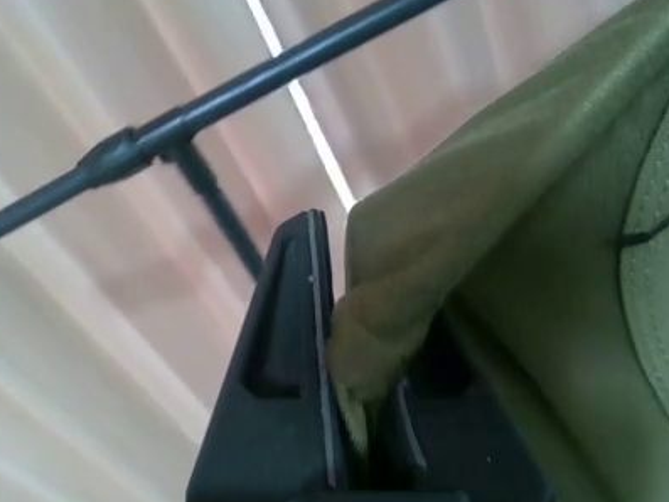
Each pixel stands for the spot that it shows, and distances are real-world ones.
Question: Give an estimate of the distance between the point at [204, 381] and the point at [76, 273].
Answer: 28.2 cm

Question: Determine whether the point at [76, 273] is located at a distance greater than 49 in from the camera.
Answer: No

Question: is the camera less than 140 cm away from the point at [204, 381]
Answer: Yes

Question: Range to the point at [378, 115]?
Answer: 70.4 cm

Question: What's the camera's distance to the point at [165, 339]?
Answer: 83.7 cm

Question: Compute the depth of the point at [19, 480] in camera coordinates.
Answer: 95.9 cm

